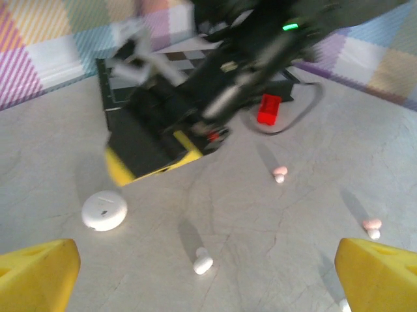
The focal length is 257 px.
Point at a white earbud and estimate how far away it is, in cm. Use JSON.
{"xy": [203, 263], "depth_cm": 25.6}
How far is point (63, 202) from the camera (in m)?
0.31
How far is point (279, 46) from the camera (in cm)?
19.6
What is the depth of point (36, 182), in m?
0.33
